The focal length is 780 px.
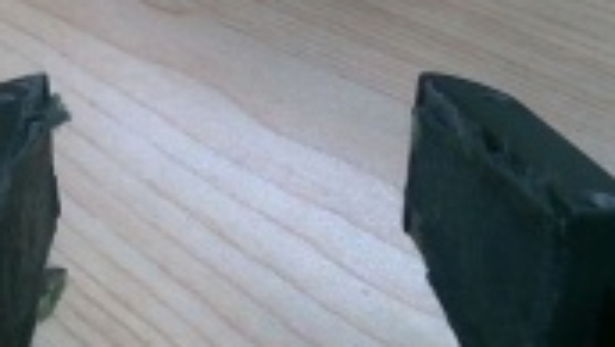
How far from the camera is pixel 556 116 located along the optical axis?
0.583 ft

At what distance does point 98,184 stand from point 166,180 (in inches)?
0.71

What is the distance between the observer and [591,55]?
7.15 inches

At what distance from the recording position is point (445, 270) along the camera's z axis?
99 millimetres

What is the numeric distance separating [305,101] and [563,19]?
61 millimetres

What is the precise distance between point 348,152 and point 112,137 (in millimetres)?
60

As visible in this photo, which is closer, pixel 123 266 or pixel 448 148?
pixel 448 148

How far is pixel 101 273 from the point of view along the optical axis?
0.593 feet

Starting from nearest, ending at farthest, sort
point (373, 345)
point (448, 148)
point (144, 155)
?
point (448, 148), point (373, 345), point (144, 155)

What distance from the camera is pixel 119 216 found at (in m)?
0.186

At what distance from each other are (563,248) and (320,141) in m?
0.112

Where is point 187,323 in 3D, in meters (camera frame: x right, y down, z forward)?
(-0.027, 0.033, 0.173)

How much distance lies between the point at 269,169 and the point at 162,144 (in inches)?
1.12

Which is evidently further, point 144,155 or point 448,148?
point 144,155

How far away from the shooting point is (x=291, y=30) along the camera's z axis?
7.77 inches

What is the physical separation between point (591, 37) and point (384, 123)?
0.049m

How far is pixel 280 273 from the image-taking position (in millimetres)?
174

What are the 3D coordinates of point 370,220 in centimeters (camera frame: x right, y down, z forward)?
(1.3, 1.0, 17.5)

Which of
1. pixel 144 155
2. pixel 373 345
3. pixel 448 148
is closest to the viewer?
pixel 448 148

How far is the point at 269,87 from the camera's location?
0.192 metres

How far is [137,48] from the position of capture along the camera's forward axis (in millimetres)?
204

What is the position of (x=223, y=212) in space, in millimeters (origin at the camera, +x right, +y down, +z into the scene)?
(-20, 9, 182)

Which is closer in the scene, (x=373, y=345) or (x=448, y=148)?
(x=448, y=148)
